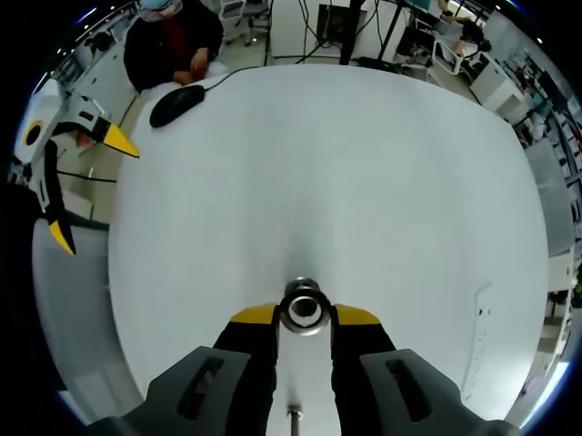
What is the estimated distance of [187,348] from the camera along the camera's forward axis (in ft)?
0.550

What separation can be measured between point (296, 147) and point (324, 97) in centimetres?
11.0

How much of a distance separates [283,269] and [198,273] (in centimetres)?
9.6

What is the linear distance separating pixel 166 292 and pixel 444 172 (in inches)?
16.47

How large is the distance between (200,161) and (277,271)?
171 millimetres

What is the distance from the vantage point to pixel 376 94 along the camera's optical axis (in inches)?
10.16

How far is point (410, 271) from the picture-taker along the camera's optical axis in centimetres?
19.4

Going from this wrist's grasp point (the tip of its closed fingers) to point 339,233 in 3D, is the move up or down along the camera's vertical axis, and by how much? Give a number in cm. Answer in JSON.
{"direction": "up", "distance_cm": 5.0}

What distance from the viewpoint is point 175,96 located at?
0.714 ft

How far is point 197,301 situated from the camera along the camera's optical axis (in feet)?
0.599

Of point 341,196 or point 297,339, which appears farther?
point 341,196

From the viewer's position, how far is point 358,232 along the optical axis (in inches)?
8.02

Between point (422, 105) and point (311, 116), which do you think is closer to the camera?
point (311, 116)

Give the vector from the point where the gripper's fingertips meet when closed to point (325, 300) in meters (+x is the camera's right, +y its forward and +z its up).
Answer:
(0.015, 0.000, 0.008)

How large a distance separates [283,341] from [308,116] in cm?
28.2

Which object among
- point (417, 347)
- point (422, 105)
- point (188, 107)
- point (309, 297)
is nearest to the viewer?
point (309, 297)

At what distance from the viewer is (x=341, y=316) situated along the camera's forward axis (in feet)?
0.290

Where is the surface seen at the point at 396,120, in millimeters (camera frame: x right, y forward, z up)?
(155, 245, 161)

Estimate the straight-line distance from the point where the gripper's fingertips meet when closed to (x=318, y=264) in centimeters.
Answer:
7.4

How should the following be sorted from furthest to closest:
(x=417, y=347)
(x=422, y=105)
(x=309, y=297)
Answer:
(x=422, y=105) > (x=417, y=347) > (x=309, y=297)

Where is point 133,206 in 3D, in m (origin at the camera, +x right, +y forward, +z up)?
(-0.242, 0.207, 0.023)

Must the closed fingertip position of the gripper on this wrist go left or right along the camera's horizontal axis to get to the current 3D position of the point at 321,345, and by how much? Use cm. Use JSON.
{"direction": "right", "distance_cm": 2.1}

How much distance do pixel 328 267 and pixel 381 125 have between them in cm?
21.5

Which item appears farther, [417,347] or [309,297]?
[417,347]

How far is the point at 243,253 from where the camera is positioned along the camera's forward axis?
19.6cm

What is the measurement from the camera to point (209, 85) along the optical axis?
0.258 meters

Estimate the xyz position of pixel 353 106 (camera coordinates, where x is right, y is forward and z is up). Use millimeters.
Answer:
(84, 248, 176)
